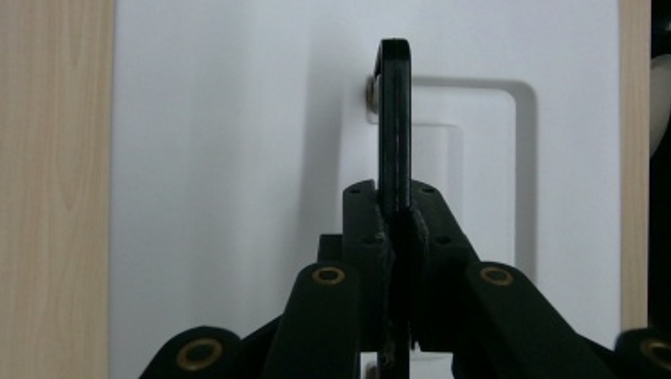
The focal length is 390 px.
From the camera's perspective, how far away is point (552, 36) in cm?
27.6

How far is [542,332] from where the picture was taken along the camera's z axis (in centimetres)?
5.9

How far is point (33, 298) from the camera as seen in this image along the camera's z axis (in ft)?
0.92

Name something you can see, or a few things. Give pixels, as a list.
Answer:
- lid (242,150)

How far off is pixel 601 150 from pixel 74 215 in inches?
15.05

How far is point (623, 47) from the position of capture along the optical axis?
0.28 meters

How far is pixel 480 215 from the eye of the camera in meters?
0.28

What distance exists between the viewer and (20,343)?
11.06 inches

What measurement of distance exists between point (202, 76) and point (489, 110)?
205 millimetres

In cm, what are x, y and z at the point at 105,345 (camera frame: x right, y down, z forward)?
(-16.0, 10.9, 28.1)

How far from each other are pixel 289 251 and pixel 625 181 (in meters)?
0.25

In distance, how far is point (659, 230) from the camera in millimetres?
329

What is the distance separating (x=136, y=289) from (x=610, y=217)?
1.114ft

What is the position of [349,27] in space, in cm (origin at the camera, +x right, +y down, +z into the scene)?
(1.0, -11.6, 27.8)

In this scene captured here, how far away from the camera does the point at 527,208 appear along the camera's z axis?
0.908ft
